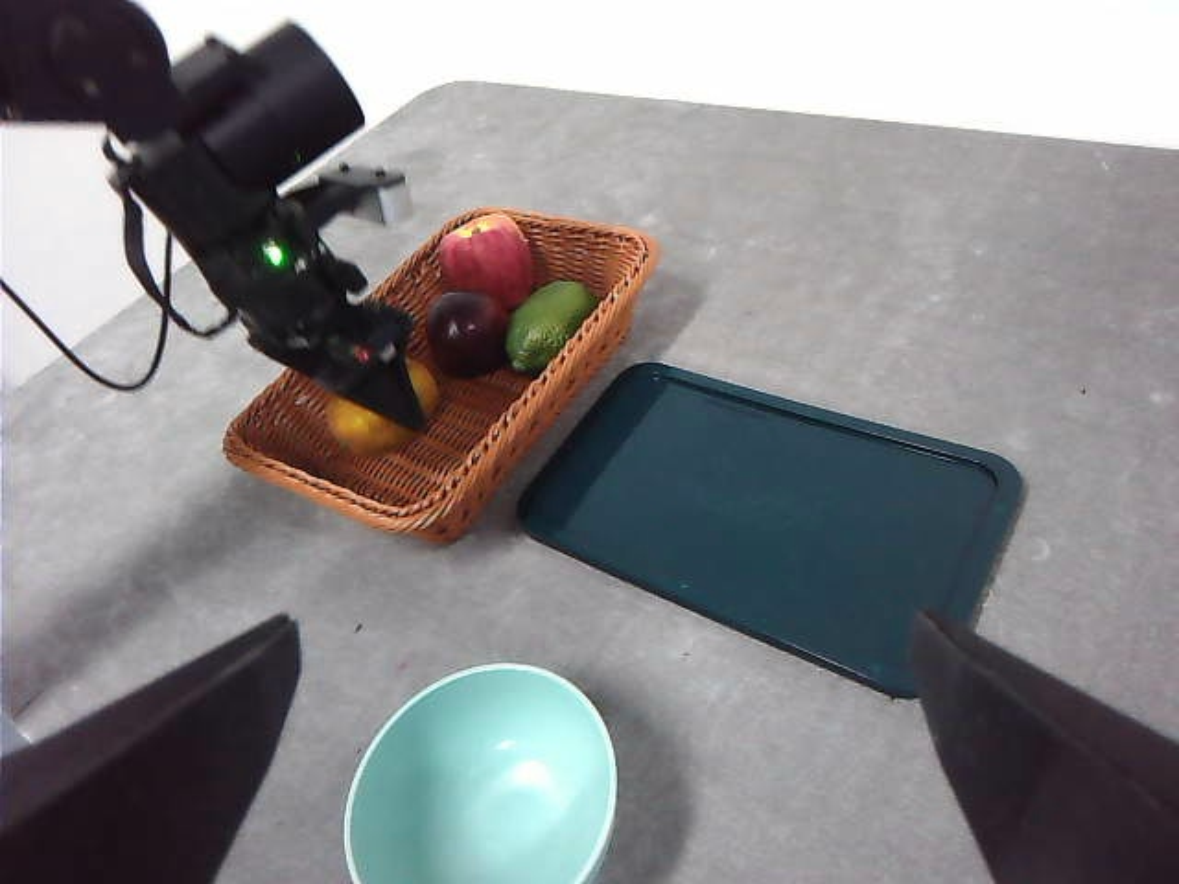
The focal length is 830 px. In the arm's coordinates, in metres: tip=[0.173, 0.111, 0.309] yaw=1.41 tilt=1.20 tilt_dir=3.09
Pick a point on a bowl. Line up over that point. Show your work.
Bowl: pixel (485, 783)
Going straight down, the gripper lands: below the image
Gap right in the image ≈ -0.126 m
Gap up in the image ≈ 0.111 m
Image right, in the arm's axes = (cos(yaw), sin(yaw)) = (cos(1.41), sin(1.41)) = (0.160, 0.987)
Image up, in the arm's axes = (-sin(yaw), cos(yaw)) = (-0.987, 0.160)
Move = gap right × image right + gap up × image up = -0.126 × (0.160, 0.987) + 0.111 × (-0.987, 0.160) = (-0.130, -0.107) m
Target = tip + move = (0.173, 0.111) + (-0.130, -0.107) = (0.043, 0.004) m
Distance to move = √((-0.130)² + (-0.107)²) = 0.168 m
Lined up before moving (within 0.02 m)? 0.168 ≥ 0.02, so no
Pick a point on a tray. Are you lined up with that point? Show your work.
Tray: pixel (807, 525)
Going straight down, the gripper lands: below the image
Gap right in the image ≈ 0.051 m
Gap up in the image ≈ 0.243 m
Image right, in the arm's axes = (cos(yaw), sin(yaw)) = (cos(1.41), sin(1.41)) = (0.160, 0.987)
Image up, in the arm's axes = (-sin(yaw), cos(yaw)) = (-0.987, 0.160)
Move = gap right × image right + gap up × image up = 0.051 × (0.160, 0.987) + 0.243 × (-0.987, 0.160) = (-0.232, 0.089) m
Target = tip + move = (0.173, 0.111) + (-0.232, 0.089) = (-0.059, 0.200) m
Distance to move = √((-0.232)² + 0.089²) = 0.248 m
Lined up (within 0.02 m)? 0.248 ≥ 0.02, so no
